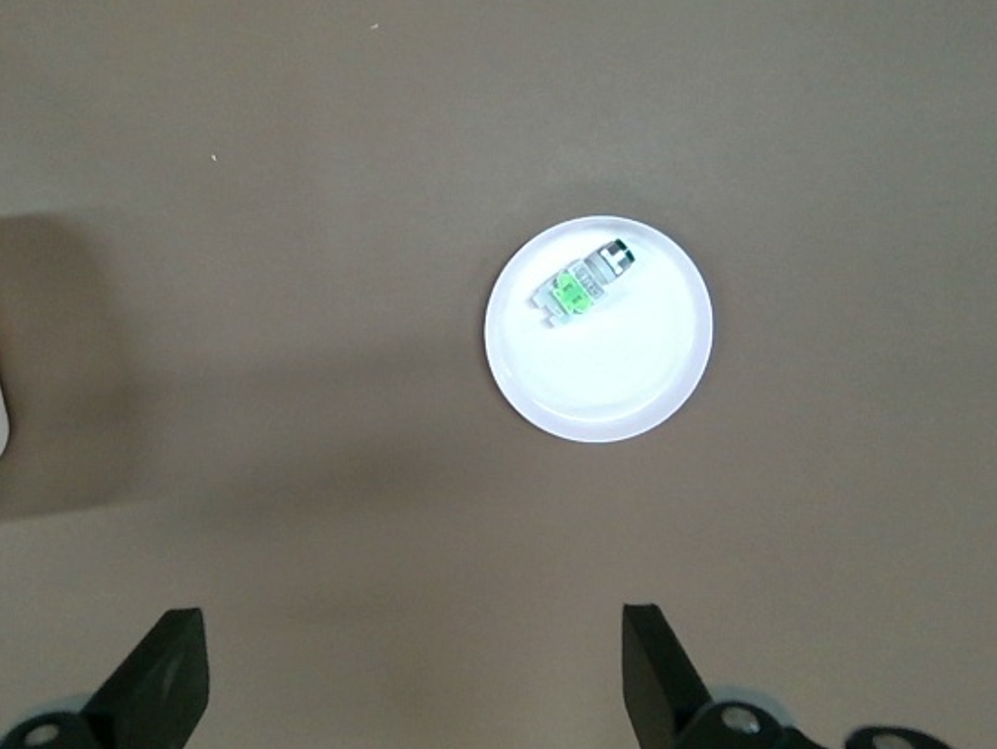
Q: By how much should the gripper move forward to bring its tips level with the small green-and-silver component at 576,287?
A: 0.401 metres
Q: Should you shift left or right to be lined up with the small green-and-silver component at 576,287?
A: right
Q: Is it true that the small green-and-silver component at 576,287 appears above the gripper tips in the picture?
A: yes
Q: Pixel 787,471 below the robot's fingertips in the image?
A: no
